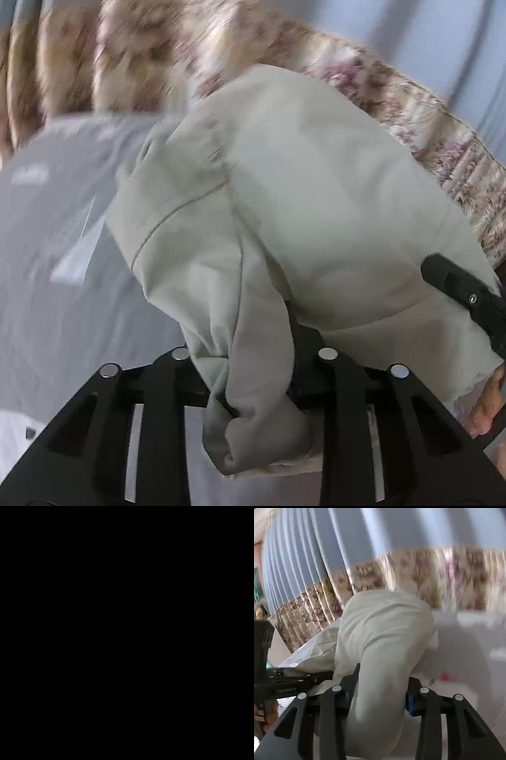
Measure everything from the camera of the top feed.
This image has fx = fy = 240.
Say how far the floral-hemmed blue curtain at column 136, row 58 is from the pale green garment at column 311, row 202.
Around 47.4 centimetres.
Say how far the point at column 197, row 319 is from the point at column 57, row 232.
Around 18.2 centimetres.
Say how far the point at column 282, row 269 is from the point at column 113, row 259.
Around 13.7 centimetres.
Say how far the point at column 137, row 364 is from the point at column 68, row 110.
Around 54.9 centimetres.
